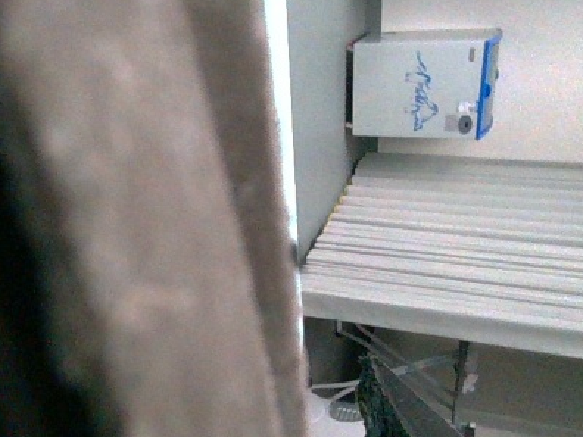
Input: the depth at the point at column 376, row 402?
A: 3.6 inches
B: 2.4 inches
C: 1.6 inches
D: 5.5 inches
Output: A
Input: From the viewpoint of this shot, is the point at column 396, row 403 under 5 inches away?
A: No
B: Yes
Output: B
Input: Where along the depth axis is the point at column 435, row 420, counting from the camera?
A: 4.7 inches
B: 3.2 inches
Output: B
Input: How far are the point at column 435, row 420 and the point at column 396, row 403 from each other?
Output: 0.2 inches
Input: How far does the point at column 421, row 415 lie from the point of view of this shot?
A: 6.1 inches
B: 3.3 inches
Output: B
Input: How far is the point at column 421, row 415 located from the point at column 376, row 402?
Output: 0.4 inches
